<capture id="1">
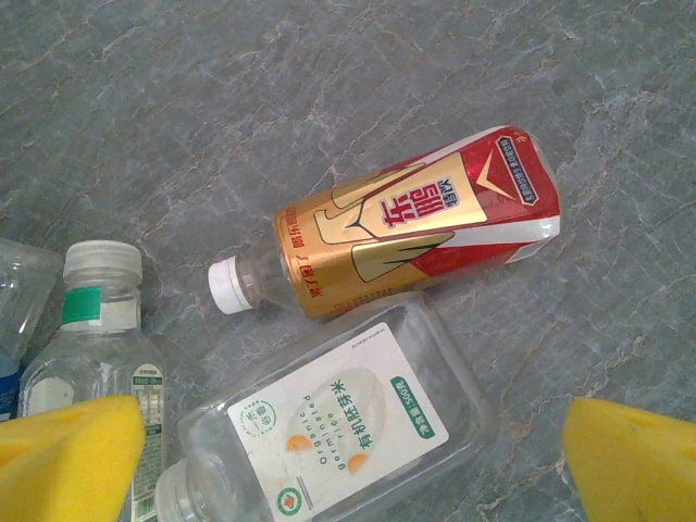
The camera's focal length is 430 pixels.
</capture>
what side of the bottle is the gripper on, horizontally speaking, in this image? right
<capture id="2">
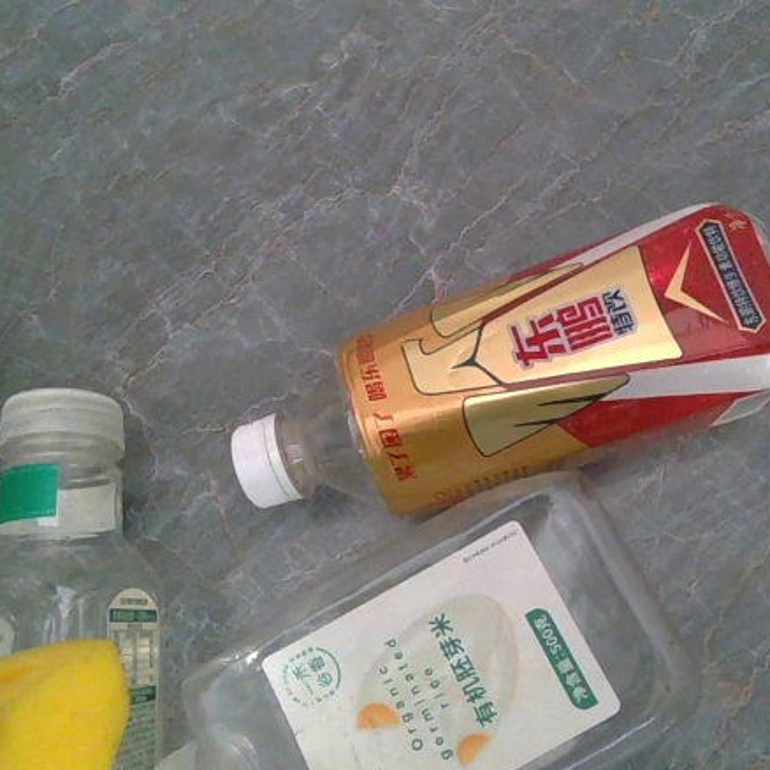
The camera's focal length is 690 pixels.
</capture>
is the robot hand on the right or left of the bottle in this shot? right
